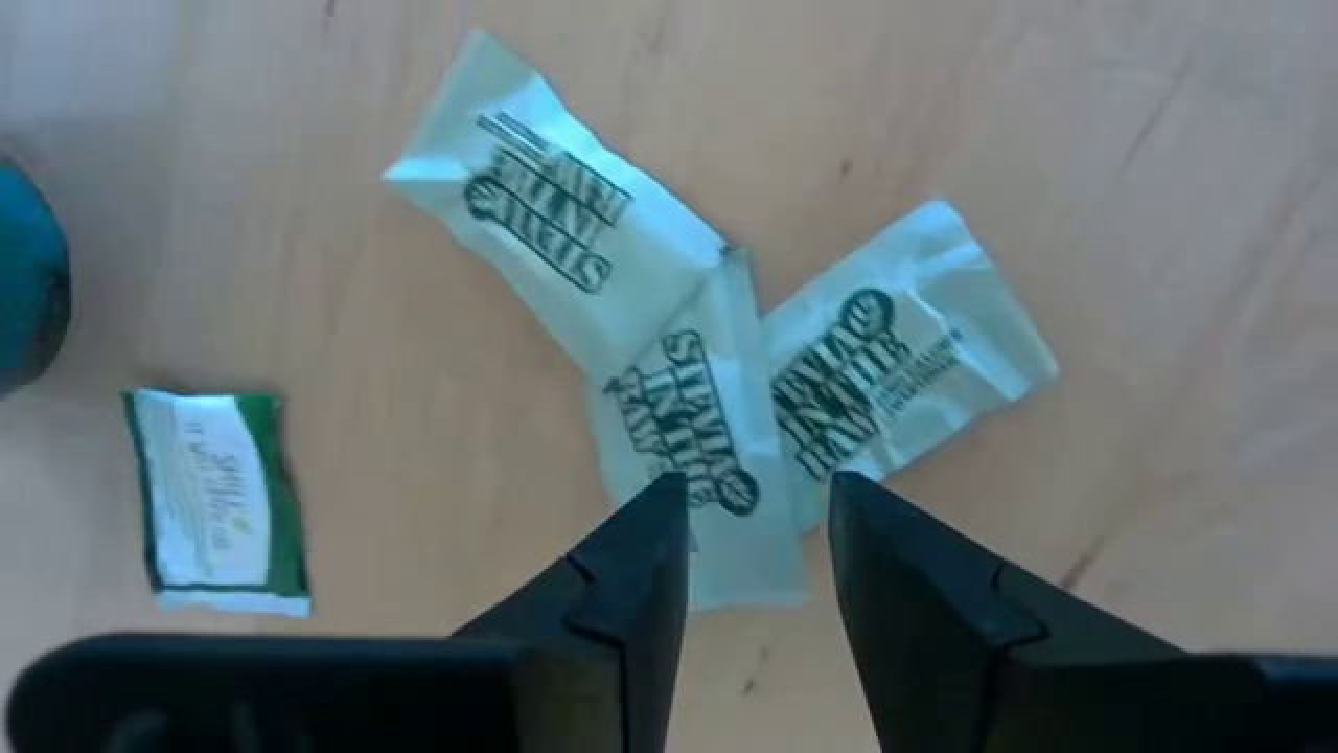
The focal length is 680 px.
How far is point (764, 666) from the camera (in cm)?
12.8
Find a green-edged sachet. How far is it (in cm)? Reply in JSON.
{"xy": [210, 503], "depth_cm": 15.3}
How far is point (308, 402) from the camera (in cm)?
14.4
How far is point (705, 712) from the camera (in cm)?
13.3
